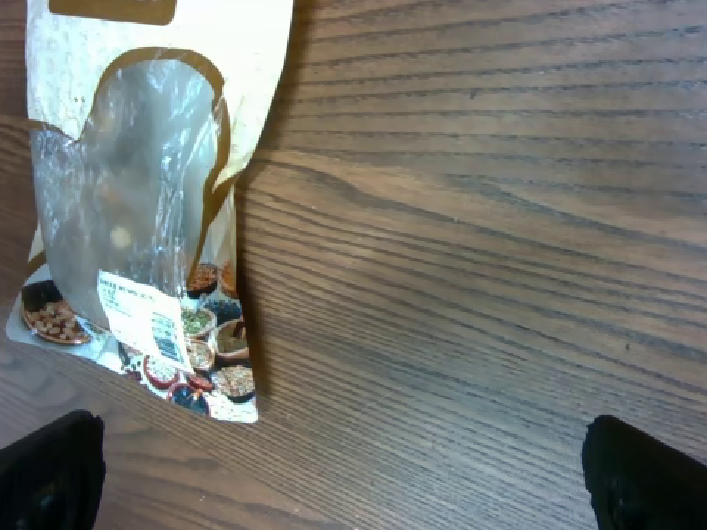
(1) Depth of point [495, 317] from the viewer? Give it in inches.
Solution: 6.6 in.
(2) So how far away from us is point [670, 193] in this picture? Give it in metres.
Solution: 0.138 m.
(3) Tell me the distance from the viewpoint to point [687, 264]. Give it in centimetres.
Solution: 13.9 cm.
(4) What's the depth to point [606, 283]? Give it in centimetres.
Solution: 15.0 cm.
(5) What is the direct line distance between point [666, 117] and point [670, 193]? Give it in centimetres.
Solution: 2.2 cm.
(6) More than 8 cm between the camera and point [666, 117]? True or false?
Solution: True.
